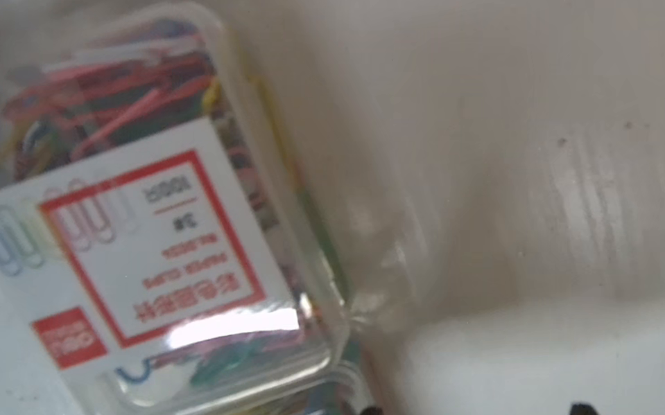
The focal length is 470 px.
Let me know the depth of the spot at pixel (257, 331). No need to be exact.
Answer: 10 cm.
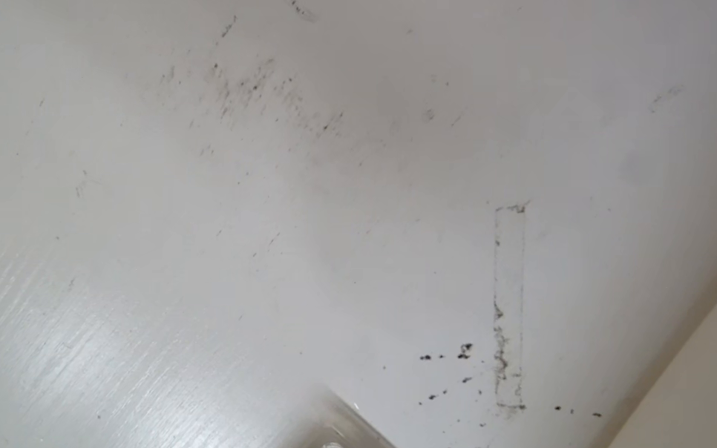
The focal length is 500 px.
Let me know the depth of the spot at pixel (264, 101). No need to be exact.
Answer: 21 cm.
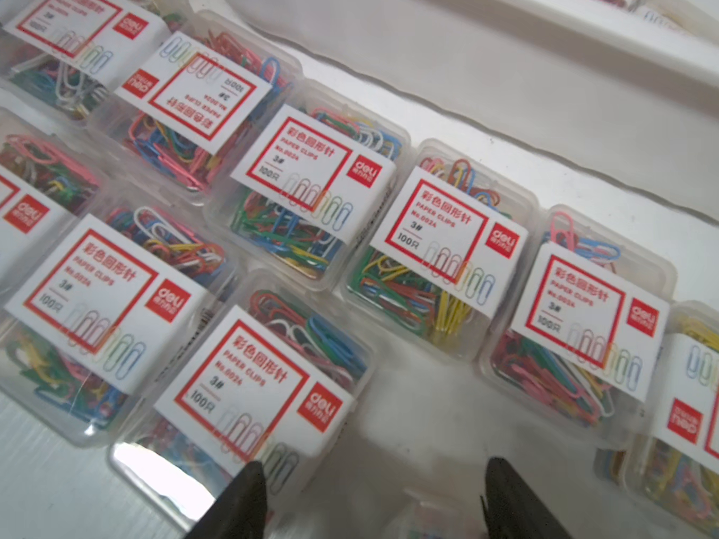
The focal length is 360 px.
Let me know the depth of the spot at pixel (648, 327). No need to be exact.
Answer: 12 cm.
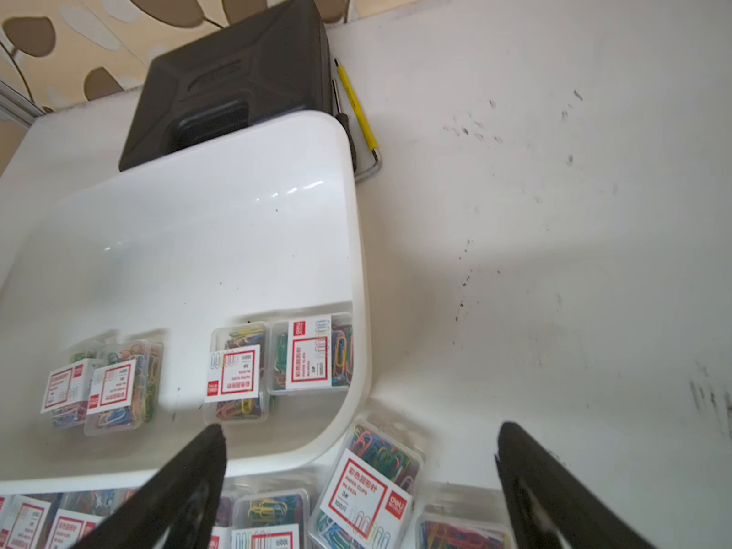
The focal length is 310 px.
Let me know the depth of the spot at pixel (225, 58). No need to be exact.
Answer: 33 cm.
